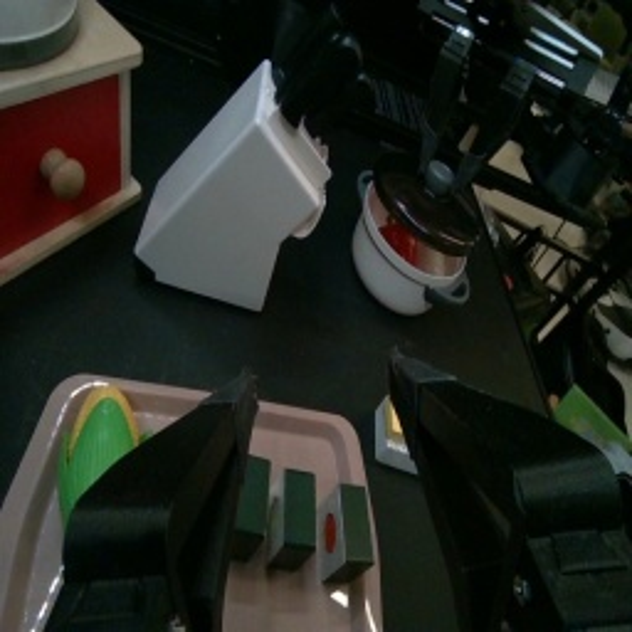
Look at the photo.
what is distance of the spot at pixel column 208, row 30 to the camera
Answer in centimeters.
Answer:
I'd say 55.8 cm.
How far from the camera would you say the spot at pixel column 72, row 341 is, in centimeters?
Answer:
The depth is 28.3 cm.
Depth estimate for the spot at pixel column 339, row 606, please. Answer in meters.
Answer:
It's 0.256 m away.
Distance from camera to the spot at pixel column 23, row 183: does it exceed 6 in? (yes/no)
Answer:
yes
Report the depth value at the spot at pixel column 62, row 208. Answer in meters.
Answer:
Approximately 0.309 m.
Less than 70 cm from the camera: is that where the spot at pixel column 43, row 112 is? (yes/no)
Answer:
yes
